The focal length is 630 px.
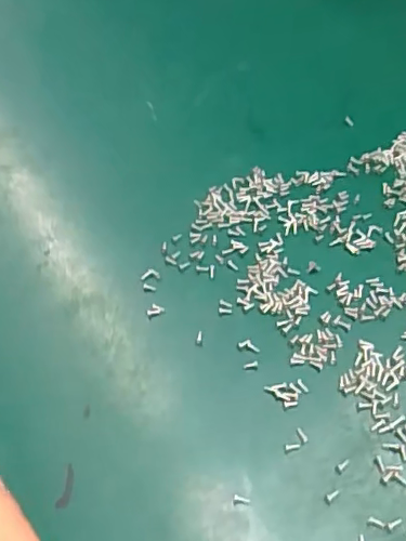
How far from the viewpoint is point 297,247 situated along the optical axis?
0.221 metres

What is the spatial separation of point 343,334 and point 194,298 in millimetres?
51

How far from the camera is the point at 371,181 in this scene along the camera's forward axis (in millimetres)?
235

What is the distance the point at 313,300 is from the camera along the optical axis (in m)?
0.205

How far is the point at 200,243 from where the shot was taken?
22.3 centimetres

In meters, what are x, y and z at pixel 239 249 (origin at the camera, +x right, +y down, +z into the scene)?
(0.013, -0.007, 0.221)

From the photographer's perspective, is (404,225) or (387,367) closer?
(387,367)

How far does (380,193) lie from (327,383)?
82 mm

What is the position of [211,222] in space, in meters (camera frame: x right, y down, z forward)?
(0.003, -0.018, 0.229)

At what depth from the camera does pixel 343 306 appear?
203 millimetres

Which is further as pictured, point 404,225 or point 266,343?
point 404,225

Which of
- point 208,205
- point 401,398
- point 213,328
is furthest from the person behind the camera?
point 208,205

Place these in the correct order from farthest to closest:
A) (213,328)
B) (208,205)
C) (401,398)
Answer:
(208,205) → (213,328) → (401,398)

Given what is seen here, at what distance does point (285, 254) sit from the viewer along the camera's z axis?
218 mm

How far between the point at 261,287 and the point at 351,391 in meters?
0.046

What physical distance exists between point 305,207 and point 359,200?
0.066 ft

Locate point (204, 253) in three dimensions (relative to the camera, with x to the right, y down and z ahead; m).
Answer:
(0.000, -0.006, 0.218)

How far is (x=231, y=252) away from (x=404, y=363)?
6.9 cm

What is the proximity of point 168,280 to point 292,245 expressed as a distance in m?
0.046

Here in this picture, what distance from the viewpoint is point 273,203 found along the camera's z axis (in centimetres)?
23.3

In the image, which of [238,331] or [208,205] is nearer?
[238,331]

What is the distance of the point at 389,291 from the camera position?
8.09 inches

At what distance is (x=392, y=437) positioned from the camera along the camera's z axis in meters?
0.174
